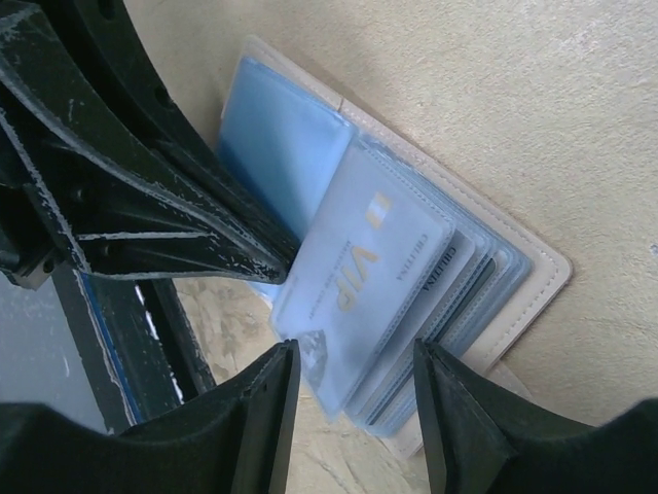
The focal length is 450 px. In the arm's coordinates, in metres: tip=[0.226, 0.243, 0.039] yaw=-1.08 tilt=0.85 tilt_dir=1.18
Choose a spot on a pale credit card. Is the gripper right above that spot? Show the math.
Pale credit card: at (377, 239)
Spot straight below the gripper: (379, 349)
Error right in the image ~ -0.001 m
Error up in the image ~ 0.039 m
Image right, in the arm's axes = (cos(yaw), sin(yaw)) = (cos(-1.08), sin(-1.08)) = (0.471, -0.882)
Image up, in the arm's axes = (-sin(yaw), cos(yaw)) = (0.882, 0.471)
Move = error right * image right + error up * image up = -0.001 * (0.471, -0.882) + 0.039 * (0.882, 0.471) = (0.034, 0.019) m
Goal = tip + move = (0.226, 0.243) + (0.034, 0.019) = (0.260, 0.262) m
Length of the move = sqrt(0.034**2 + 0.019**2) = 0.039 m
Lined up (within 0.02 m)? 0.039 >= 0.02, so no
